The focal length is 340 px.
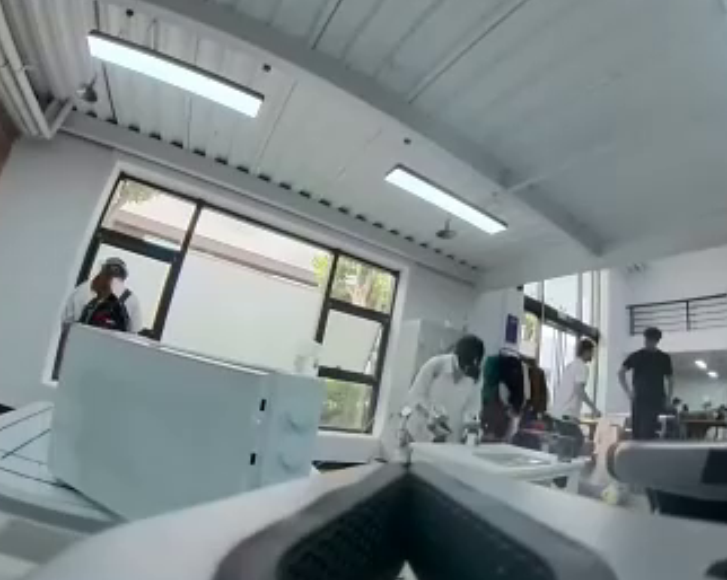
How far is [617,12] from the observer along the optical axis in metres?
1.126

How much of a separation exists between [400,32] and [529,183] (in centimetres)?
158.2

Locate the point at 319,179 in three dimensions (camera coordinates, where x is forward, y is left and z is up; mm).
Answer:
(3240, 436, 1072)

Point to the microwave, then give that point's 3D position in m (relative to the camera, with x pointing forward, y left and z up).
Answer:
(179, 432), at (0.403, 0.243, -0.182)

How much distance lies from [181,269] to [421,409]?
266.8 cm

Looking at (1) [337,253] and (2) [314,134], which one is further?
(1) [337,253]

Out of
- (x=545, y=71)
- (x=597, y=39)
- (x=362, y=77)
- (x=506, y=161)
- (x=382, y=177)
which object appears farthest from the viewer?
(x=382, y=177)

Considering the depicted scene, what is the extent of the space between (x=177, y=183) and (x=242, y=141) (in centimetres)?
89.5

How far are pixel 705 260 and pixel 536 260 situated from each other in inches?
152.42

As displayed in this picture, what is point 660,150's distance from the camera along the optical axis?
1813 millimetres

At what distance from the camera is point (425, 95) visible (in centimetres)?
199.0

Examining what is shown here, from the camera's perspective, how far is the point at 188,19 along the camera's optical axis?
1482 millimetres

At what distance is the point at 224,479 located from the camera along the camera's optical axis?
384mm

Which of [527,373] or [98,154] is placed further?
[527,373]

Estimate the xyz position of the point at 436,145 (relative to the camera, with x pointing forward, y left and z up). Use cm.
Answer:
(213.6, -47.3, 96.7)

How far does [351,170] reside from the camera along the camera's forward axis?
2992 millimetres

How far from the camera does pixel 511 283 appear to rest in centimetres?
410.3

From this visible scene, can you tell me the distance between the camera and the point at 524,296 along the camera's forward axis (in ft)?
16.606
